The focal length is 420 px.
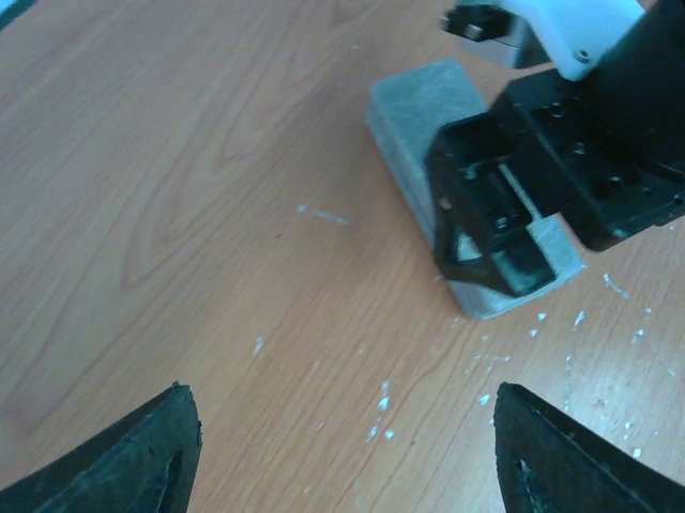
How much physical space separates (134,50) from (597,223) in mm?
318

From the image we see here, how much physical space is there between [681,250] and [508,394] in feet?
0.909

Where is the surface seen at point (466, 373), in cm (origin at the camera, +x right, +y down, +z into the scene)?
(7.5, 6.9, 24.8)

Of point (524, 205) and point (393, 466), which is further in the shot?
point (393, 466)

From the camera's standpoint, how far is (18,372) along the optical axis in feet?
0.765

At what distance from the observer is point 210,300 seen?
0.252m

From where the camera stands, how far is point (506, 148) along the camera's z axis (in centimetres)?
15.5

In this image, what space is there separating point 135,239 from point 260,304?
0.089 m

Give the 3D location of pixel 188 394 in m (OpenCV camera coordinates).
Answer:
(-0.033, 0.030, 0.093)

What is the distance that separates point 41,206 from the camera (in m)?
0.262

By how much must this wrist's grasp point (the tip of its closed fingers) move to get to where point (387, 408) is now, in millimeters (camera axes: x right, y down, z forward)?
(27, 52, 145)

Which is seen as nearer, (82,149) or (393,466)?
(393,466)

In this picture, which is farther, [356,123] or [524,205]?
[356,123]

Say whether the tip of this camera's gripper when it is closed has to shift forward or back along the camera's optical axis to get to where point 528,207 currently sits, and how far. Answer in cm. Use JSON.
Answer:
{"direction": "forward", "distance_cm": 5.9}

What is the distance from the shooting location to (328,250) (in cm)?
26.5

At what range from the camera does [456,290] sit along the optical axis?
0.835ft

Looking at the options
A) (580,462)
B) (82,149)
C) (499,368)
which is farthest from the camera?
(82,149)

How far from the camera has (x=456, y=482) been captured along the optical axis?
0.756 feet

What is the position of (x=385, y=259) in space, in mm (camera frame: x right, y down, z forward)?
(30, 1, 266)

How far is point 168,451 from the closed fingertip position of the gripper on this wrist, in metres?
0.037

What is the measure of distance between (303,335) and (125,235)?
0.418 ft

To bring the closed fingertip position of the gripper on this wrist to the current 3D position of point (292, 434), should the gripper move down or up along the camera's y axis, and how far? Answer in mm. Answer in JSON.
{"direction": "down", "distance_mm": 64}

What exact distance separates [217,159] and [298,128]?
59 millimetres

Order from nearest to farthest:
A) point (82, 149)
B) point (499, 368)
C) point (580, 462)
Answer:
point (580, 462), point (499, 368), point (82, 149)

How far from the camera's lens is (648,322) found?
264 mm

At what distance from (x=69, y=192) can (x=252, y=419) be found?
0.184 meters

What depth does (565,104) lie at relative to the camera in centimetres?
14.5
